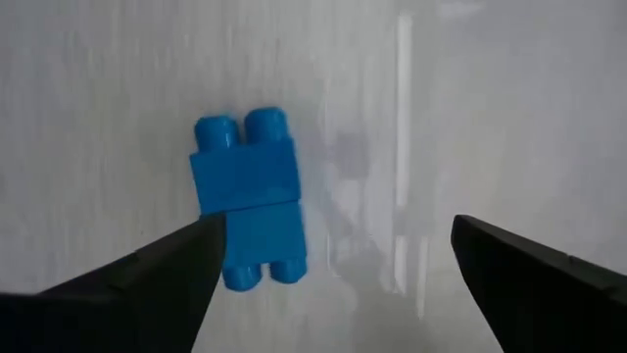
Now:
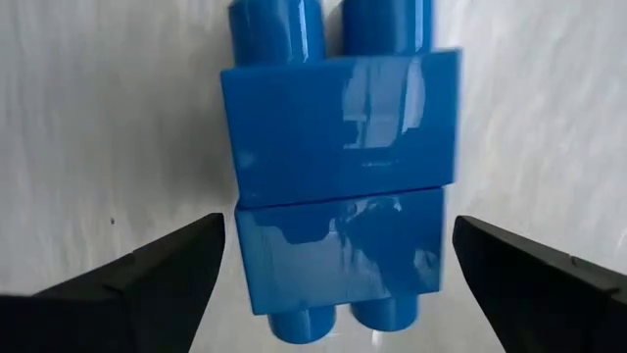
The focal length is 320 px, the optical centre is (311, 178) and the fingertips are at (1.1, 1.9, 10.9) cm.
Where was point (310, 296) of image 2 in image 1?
[243, 259]
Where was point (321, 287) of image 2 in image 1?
[249, 253]
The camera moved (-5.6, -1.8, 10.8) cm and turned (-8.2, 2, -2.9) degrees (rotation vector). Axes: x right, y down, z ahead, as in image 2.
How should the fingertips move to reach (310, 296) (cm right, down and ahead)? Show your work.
Same point in image 1: (243, 259)
Lens distortion: small
Without the rotation = (243, 259) rotated by (8.2, -2, 2.9) degrees = (230, 208)
Shift in y = 208 - 296 = -88 px
Pixels from centre = 208 - 178 = 30 px
Depth = (focal length * move down - pixels from centre * move ahead) / shift = (320 * (-1.8) - 30 * 10.8) / (-88) = (-576 - 324) / (-88) = -900 / (-88) = 10.2 cm
Right of the camera = (x - centre x) * depth / focal length = (310 - 311) * 10.2 / 320 = 0.0 cm
Down from the camera = (y - centre y) * depth / focal length = (296 - 178) * 10.2 / 320 = 3.8 cm
Offset = (right, down, depth) - fingertips = (0.0, 3.8, 10.2) - (1.1, 1.9, 10.9) = (-1.1, 1.9, -0.7) cm
Between the fingers? maybe
